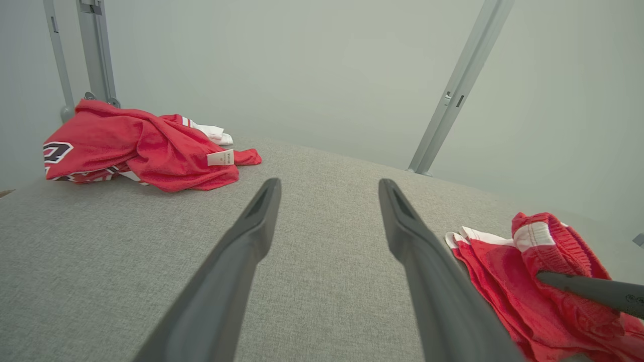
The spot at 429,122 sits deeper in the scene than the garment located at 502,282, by 49 centimeters.
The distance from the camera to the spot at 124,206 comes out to 25 centimeters.
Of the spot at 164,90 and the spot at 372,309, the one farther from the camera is the spot at 164,90.
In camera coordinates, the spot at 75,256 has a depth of 20 centimeters.
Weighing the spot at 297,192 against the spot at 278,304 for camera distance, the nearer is the spot at 278,304.
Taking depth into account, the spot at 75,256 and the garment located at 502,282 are 40 centimeters apart.
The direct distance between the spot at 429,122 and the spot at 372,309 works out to 65 centimeters.
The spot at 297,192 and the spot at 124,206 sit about 19 centimeters from each other.
